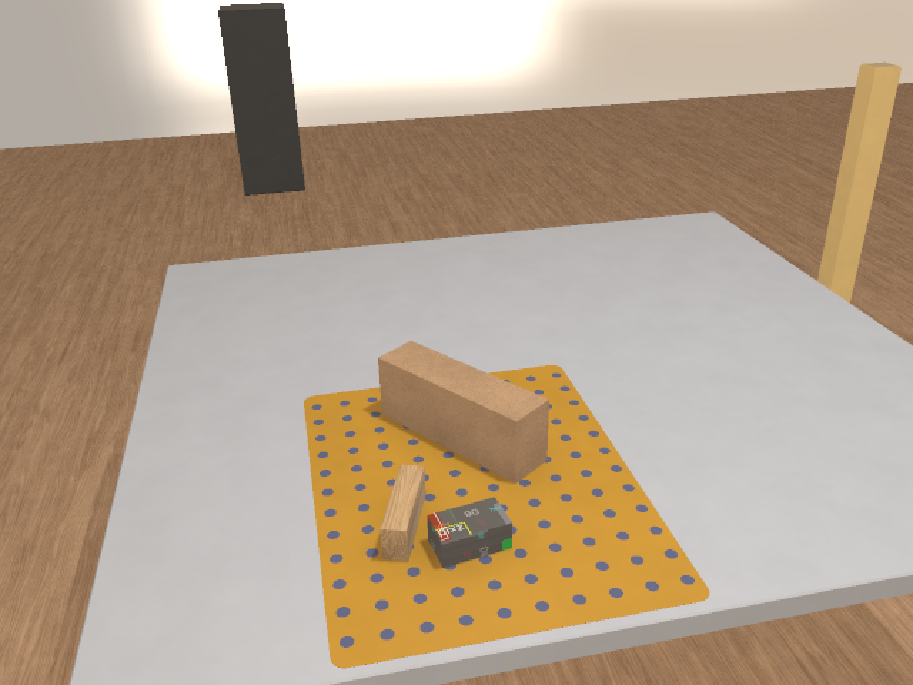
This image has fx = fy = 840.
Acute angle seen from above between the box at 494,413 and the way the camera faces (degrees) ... 47
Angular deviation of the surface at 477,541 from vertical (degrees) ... 0
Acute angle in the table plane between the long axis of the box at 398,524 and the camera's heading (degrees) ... 8
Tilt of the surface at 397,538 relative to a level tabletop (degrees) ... 90
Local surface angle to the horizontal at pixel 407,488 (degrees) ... 0
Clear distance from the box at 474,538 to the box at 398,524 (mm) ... 15
